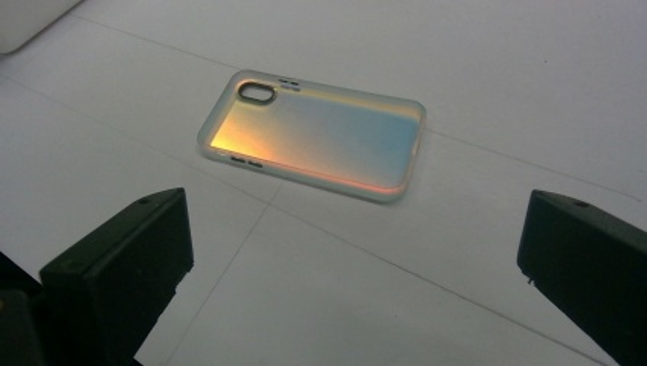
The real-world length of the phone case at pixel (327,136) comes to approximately 15.4 cm.
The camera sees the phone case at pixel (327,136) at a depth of 23.0 cm.
